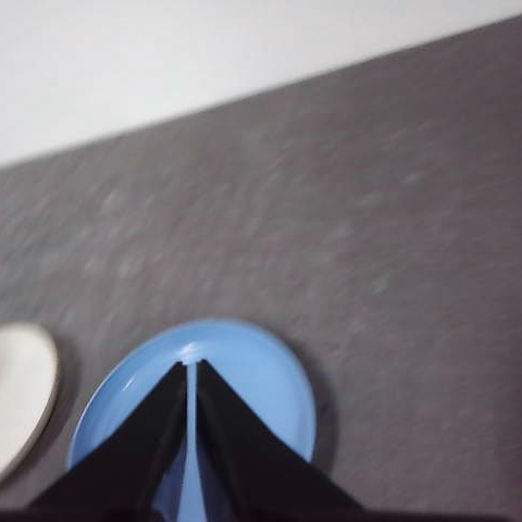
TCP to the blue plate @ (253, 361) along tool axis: 0.24 meters
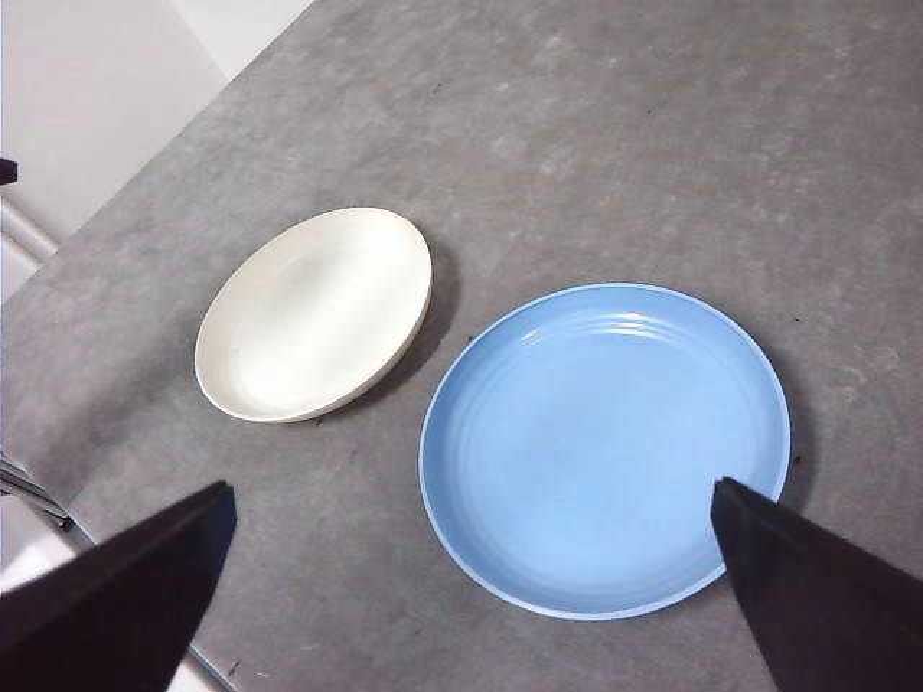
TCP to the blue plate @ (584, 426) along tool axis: 0.23 meters
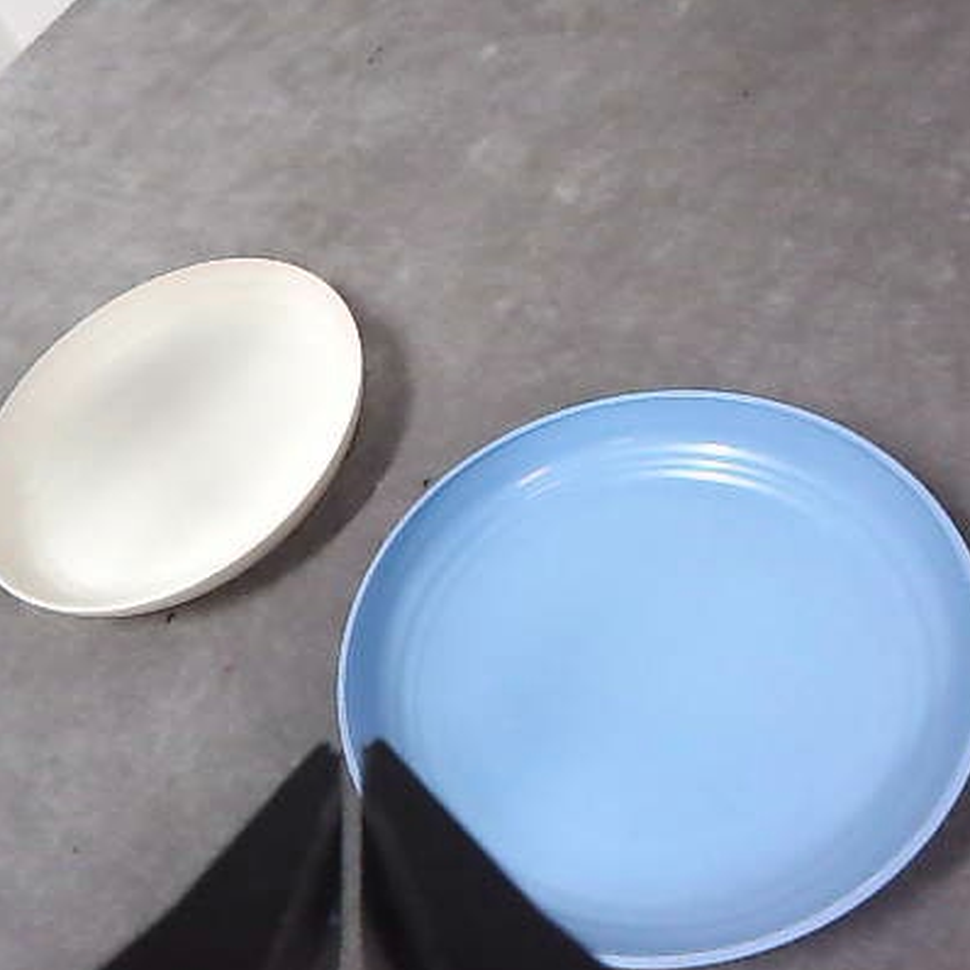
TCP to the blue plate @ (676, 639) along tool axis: 0.22 meters
